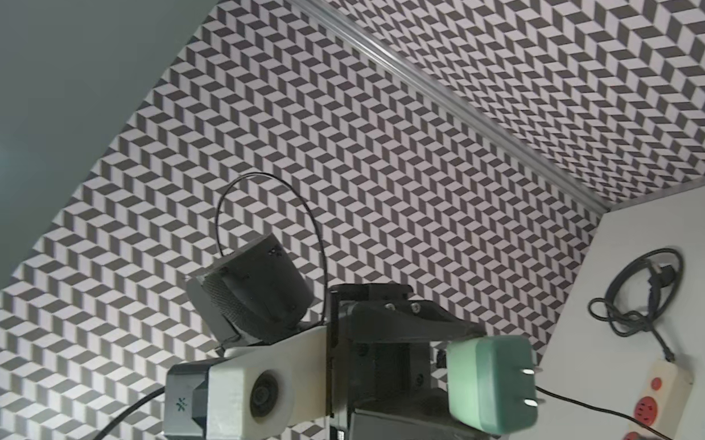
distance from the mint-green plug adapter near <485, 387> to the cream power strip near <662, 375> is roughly 39.5 cm
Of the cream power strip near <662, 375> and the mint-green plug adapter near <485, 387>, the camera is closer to the mint-green plug adapter.
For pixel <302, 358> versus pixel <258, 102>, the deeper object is pixel <258, 102>.
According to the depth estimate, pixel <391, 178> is 81.1 cm from the camera.
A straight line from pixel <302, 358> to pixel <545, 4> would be 49.6 cm long.
